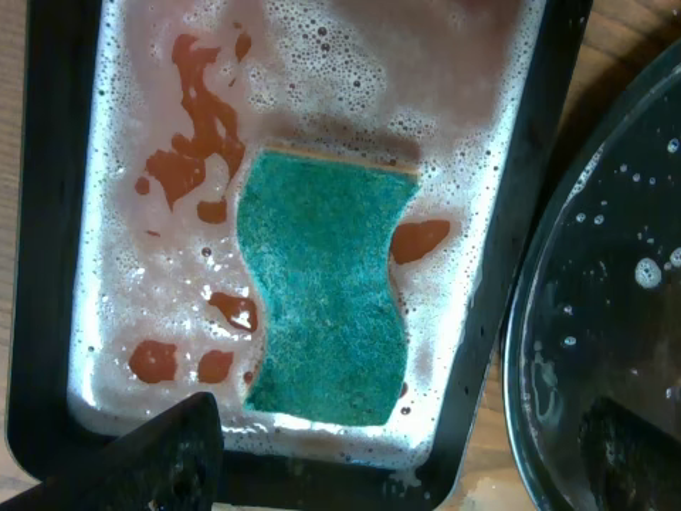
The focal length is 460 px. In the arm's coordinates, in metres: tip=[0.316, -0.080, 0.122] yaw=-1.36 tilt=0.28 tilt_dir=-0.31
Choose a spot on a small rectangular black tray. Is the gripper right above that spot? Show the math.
Small rectangular black tray: at (50, 442)
Going straight down, the gripper lands at: (364, 282)
Error right in the image ~ -0.140 m
Error up in the image ~ -0.073 m
Image right, in the arm's axes = (cos(yaw), sin(yaw)) = (cos(-1.36), sin(-1.36)) = (0.209, -0.978)
Image up, in the arm's axes = (-sin(yaw), cos(yaw)) = (0.978, 0.209)
Move = error right * image right + error up * image up = -0.140 * (0.209, -0.978) + (-0.073) * (0.978, 0.209) = (-0.101, 0.122) m
Target = tip + move = (0.316, -0.080) + (-0.101, 0.122) = (0.215, 0.042) m
Length of the move = sqrt((-0.101)**2 + 0.122**2) = 0.158 m
Lined up (within 0.02 m)? 0.158 >= 0.02, so no
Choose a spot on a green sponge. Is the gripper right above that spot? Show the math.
Green sponge: at (321, 206)
Going straight down, the gripper lands at: (364, 282)
Error right in the image ~ -0.018 m
Error up in the image ~ 0.032 m
Image right, in the arm's axes = (cos(yaw), sin(yaw)) = (cos(-1.36), sin(-1.36)) = (0.209, -0.978)
Image up, in the arm's axes = (-sin(yaw), cos(yaw)) = (0.978, 0.209)
Move = error right * image right + error up * image up = -0.018 * (0.209, -0.978) + 0.032 * (0.978, 0.209) = (0.028, 0.024) m
Target = tip + move = (0.316, -0.080) + (0.028, 0.024) = (0.344, -0.056) m
Length of the move = sqrt(0.028**2 + 0.024**2) = 0.037 m
Lined up (within 0.02 m)? 0.037 >= 0.02, so no
